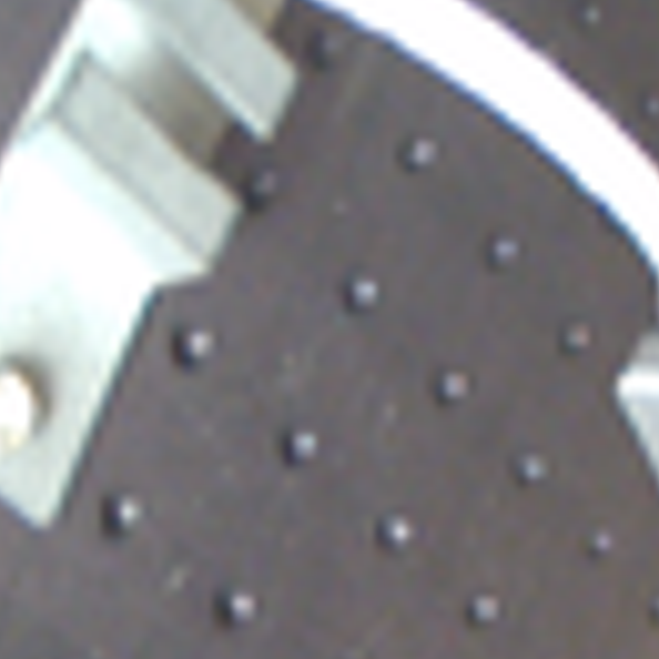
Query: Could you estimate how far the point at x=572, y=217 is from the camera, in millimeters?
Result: The depth is 231 millimeters.
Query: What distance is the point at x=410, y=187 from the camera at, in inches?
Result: Close to 8.2 inches.
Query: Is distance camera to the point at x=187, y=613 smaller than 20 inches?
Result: Yes
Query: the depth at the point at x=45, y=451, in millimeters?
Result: The camera is 167 millimeters from the point at x=45, y=451.
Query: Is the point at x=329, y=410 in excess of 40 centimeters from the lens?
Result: No
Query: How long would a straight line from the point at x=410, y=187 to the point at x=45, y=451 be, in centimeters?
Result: Close to 8.1 centimeters.
